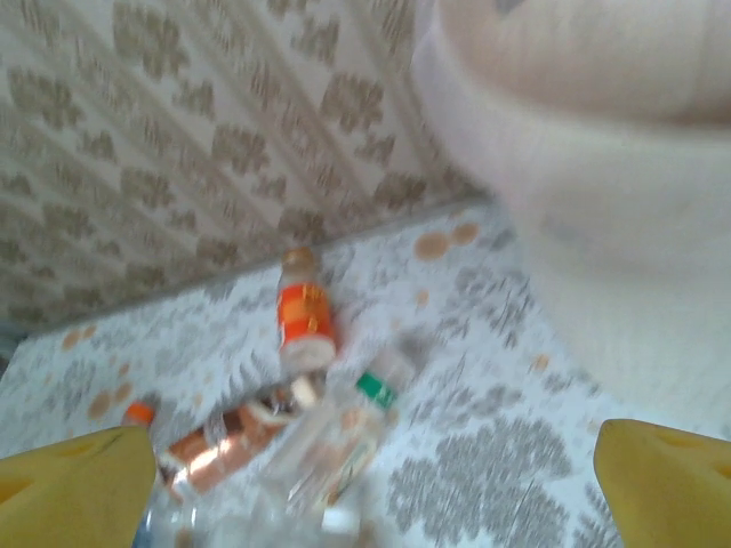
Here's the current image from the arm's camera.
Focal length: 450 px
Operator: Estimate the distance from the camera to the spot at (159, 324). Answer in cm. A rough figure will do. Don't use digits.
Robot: Sixty-five centimetres.
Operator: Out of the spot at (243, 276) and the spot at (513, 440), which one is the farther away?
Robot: The spot at (243, 276).
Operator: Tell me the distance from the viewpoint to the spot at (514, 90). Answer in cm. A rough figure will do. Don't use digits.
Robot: Thirty centimetres.
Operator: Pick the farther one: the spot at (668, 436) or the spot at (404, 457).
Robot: The spot at (404, 457).
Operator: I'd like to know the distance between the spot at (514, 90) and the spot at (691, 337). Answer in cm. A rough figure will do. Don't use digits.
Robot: Nineteen centimetres.
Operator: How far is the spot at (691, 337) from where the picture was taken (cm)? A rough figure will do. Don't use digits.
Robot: Twenty centimetres.
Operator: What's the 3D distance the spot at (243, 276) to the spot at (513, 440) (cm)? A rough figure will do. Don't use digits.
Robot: Forty-one centimetres.
